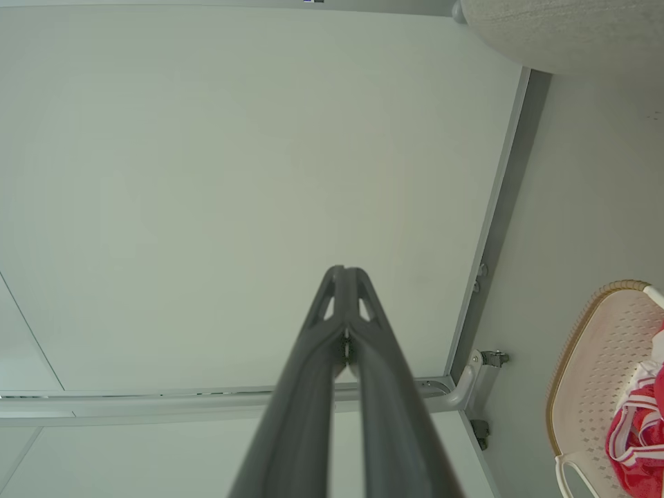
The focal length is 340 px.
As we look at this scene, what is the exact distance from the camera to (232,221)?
777 mm

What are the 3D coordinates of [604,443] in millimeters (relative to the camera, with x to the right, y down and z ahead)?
(388, 277, 466)

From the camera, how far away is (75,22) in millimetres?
579

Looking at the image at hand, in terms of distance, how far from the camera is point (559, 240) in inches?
26.38

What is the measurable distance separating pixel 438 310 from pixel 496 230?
268 millimetres

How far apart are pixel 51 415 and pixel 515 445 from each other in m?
1.247

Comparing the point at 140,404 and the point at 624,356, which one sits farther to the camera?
the point at 140,404

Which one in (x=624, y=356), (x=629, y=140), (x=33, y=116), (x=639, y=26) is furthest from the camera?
(x=33, y=116)

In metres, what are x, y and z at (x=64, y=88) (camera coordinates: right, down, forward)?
(-0.504, -0.304, 0.624)

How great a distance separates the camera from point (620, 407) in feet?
1.505

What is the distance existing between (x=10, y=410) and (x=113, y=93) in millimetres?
941

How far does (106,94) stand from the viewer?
0.637 m

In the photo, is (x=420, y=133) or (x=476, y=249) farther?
(x=476, y=249)

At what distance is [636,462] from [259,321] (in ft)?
2.541

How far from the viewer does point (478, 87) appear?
0.673 metres

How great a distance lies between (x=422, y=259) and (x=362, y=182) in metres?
0.258

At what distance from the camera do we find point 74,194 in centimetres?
71.7

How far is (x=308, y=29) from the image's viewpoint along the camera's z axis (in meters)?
0.613

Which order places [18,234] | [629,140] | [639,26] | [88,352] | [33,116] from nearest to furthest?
1. [639,26]
2. [629,140]
3. [33,116]
4. [18,234]
5. [88,352]

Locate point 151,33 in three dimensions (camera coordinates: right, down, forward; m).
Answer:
(-0.324, -0.388, 0.599)

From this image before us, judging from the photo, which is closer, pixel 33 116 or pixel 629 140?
pixel 629 140

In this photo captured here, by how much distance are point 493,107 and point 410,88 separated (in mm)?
181

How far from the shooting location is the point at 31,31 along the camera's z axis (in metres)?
0.577
